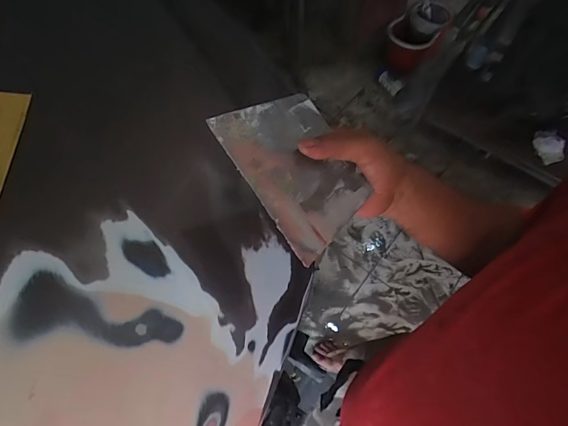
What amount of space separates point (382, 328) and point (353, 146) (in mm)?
1342

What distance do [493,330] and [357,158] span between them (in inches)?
6.73

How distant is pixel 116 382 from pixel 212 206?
0.631 feet

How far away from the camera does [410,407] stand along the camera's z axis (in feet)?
1.032

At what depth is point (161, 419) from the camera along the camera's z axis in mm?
350

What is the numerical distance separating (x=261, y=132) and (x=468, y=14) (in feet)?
5.578

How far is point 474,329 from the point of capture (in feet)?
0.930

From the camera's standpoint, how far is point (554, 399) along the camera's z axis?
0.191m

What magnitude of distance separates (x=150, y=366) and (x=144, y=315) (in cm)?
4.7

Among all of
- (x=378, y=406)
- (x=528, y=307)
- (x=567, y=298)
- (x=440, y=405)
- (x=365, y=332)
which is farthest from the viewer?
(x=365, y=332)

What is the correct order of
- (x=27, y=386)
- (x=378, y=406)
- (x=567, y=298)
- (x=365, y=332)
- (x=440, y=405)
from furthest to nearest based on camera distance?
(x=365, y=332) → (x=378, y=406) → (x=27, y=386) → (x=440, y=405) → (x=567, y=298)

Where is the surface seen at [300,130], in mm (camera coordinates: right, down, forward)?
(15, -75, 343)

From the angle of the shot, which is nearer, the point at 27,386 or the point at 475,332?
the point at 475,332

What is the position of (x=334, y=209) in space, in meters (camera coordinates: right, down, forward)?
(0.044, -0.003, 0.333)

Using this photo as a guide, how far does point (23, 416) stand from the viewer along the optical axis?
12.35 inches

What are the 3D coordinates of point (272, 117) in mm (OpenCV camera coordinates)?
(-10, -85, 338)

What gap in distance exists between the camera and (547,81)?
149.4 centimetres

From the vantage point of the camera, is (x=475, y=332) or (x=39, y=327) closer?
(x=475, y=332)

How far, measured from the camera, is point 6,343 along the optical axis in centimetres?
32.8

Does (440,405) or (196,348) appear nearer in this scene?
(440,405)

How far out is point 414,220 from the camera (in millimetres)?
410

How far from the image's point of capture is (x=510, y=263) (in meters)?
0.295

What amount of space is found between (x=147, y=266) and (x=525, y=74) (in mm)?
1631
